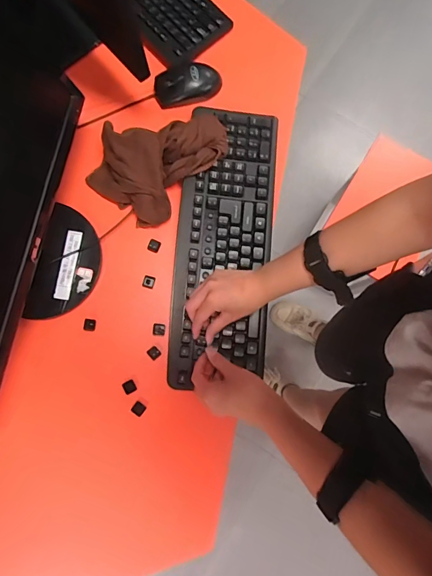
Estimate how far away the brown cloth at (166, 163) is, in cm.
55.5
